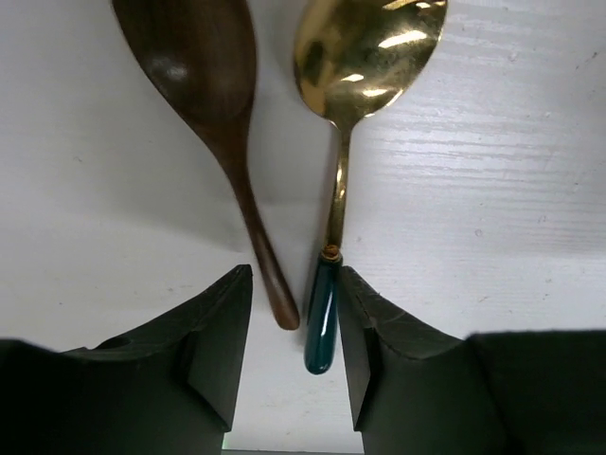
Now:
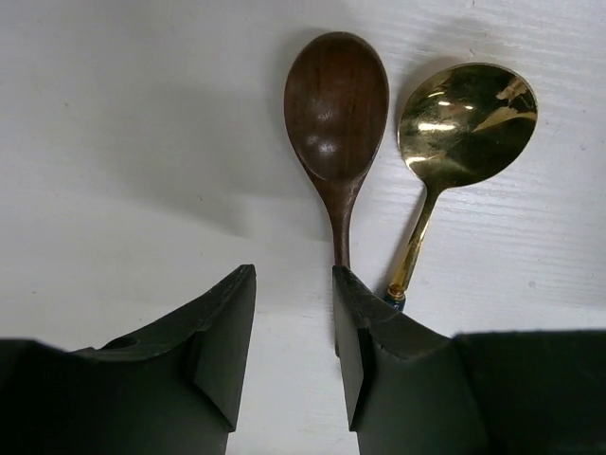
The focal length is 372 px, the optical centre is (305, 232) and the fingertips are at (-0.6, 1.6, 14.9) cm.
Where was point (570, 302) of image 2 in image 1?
[525, 251]
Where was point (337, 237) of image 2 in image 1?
[240, 194]
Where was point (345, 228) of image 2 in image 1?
[245, 182]
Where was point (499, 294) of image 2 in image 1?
[443, 247]
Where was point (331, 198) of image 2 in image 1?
[219, 146]
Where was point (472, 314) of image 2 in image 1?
[418, 272]
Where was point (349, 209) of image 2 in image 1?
[243, 157]
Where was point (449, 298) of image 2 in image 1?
[388, 255]
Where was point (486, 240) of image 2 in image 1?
[416, 184]
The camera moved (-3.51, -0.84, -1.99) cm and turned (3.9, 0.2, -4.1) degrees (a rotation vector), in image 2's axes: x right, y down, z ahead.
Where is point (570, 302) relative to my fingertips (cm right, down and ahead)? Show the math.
Match in image 1: (525, 251)
Lens distortion: small
With the camera's turn undone = (525, 251) rotated by (-3.9, -0.2, 4.1) degrees = (522, 292)
Shift in x = 522 - 570 = -48 px
Pixels from centre = 522 - 305 = 217 px
Depth = (focal length * move right - pixels from centre * move ahead) / shift = (372 * (-3.51) - 217 * (-1.99)) / (-48) = (-1305.72 - (-431.83)) / (-48) = -873.89 / (-48) = 18.2 cm
Right of the camera: about 13.1 cm
Down from the camera: about 3.5 cm
Offset = (right, down, depth) - fingertips = (13.1, 3.5, 18.2) - (-0.6, 1.6, 14.9) = (13.7, 1.9, 3.3) cm
Between the fingers? no
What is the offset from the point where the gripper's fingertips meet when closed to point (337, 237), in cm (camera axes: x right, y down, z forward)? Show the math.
Match in image 1: (240, 194)
Lens distortion: small
With the camera's turn undone = (240, 194) rotated by (-3.9, -0.2, 4.1) degrees = (241, 215)
Shift in x = 241 - 337 = -96 px
Pixels from centre = 241 - 305 = -64 px
Depth = (focal length * move right - pixels from centre * move ahead) / shift = (372 * (-3.51) - (-64) * (-1.99)) / (-96) = (-1305.72 - 127.36) / (-96) = -1433.08 / (-96) = 14.9 cm
Right of the camera = (x - centre x) * depth / focal length = (337 - 305) * 14.9 / 372 = 1.3 cm
Down from the camera = (y - centre y) * depth / focal length = (237 - 232) * 14.9 / 372 = 0.2 cm
Offset = (right, down, depth) - fingertips = (1.3, 0.2, 14.9) - (-0.6, 1.6, 14.9) = (1.9, -1.4, 0.0) cm
Between the fingers? maybe
